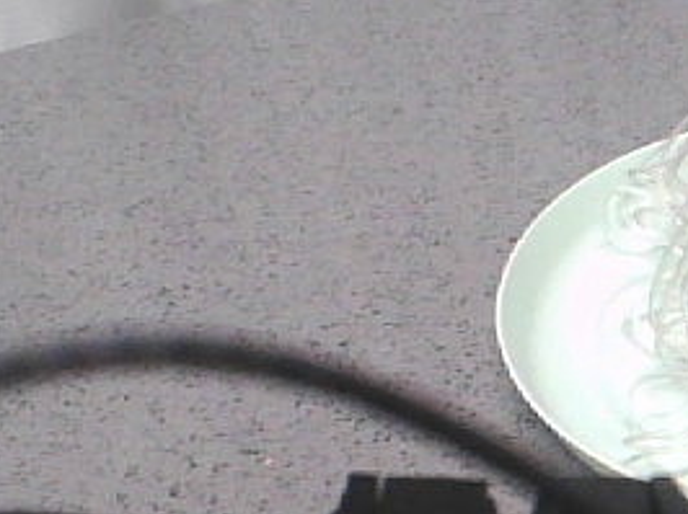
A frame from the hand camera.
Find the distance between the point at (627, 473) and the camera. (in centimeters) 32 centimeters
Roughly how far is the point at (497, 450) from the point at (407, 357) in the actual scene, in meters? 0.29 meters
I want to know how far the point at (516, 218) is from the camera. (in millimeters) 448 millimeters
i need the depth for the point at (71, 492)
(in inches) 15 inches
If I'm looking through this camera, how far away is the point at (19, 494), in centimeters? 39 centimeters
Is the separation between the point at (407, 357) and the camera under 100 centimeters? yes
